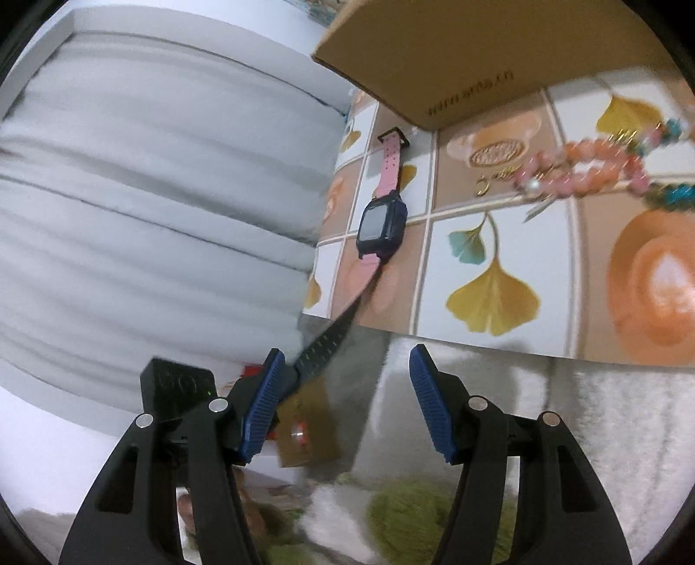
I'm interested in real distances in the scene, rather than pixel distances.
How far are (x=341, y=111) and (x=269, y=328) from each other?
1.543 meters

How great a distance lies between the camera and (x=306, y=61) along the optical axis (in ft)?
3.951

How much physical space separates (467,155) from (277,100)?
63.13 inches

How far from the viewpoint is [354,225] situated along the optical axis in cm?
33.4

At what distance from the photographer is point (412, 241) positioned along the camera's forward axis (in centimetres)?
24.7

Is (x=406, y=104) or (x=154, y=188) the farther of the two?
(x=154, y=188)

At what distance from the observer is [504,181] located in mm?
173

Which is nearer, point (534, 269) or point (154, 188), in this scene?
point (534, 269)

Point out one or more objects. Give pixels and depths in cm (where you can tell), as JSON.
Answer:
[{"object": "small gold ring", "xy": [481, 187]}, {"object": "round gold filigree pendant", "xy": [495, 152], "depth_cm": 18.3}]

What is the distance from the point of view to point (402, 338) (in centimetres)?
24.5

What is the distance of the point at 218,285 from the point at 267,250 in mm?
309

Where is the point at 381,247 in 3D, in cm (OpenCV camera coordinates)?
(3.6, -3.9, 25.8)

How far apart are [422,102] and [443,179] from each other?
0.083 m

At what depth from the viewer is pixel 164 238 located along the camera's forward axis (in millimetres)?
1068

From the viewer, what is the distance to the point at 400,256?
255 mm

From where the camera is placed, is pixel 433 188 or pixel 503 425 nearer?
pixel 503 425

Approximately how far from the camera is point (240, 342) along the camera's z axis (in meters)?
1.276

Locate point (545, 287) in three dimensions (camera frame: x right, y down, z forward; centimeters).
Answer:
(12.9, 0.0, 13.6)
